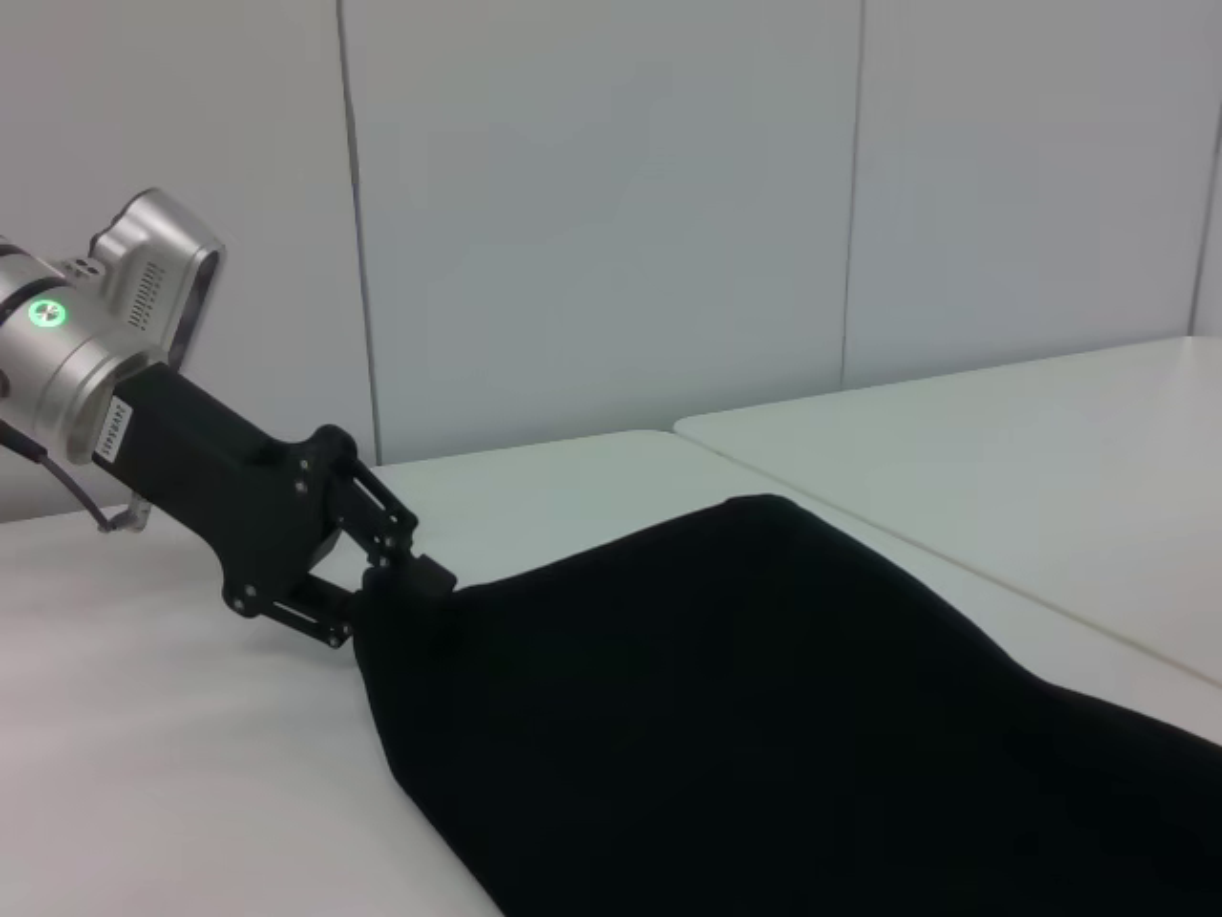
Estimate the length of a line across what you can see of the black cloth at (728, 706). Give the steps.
True size ≈ 28.5 cm
Edges: (373, 708), (1112, 705)
Apparent size = √((1112 - 373)² + (708 - 705)²) = 739 px
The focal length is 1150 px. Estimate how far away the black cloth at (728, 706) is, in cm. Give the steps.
Depth = focal length · true size / apparent size = 1150 · 28.5 / 739 = 44.4 cm
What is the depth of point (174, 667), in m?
0.501
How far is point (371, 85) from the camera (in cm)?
72.8
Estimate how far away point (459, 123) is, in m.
0.760
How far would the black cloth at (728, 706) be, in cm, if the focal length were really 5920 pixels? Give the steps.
Depth = focal length · true size / apparent size = 5920 · 28.5 / 739 = 228.3 cm
